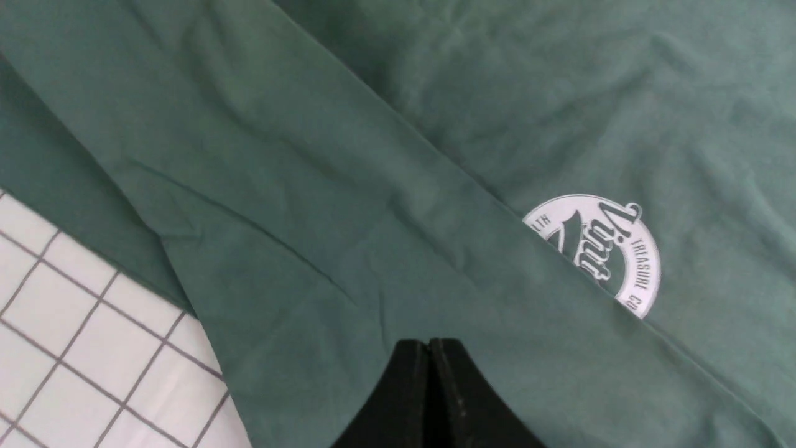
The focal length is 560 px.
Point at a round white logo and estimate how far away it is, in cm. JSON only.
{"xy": [595, 231], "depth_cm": 31.5}
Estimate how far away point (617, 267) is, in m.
0.310
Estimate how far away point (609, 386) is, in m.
0.296
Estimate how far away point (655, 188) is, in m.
0.317
